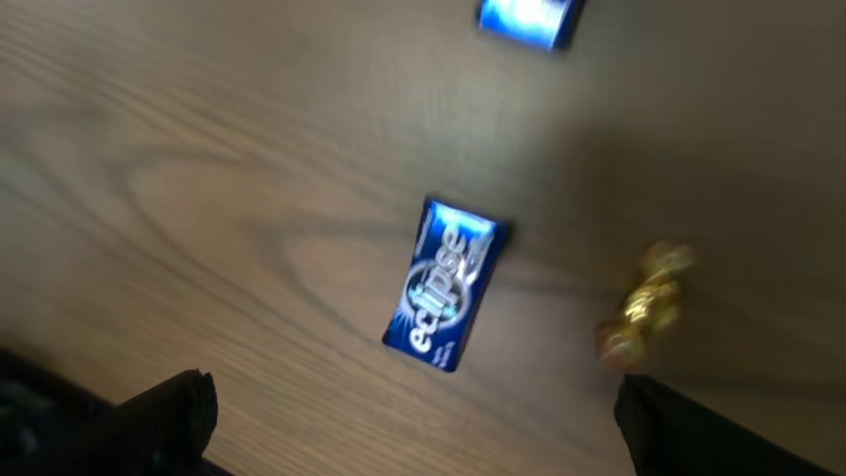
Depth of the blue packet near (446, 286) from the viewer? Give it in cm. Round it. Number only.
19
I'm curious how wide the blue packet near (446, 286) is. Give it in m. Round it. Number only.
0.03
